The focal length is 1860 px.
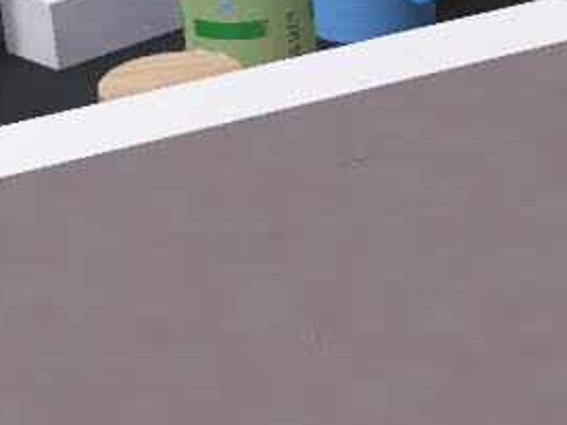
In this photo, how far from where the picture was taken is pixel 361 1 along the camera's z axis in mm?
1118

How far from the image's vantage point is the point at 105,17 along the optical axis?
114.1 cm

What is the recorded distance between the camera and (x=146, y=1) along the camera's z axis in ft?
3.80

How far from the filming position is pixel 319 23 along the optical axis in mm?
1141

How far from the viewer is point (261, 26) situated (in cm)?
91.0

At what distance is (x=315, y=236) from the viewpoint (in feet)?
0.98

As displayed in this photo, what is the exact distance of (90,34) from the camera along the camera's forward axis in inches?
44.77

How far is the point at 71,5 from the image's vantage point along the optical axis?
1.12 metres
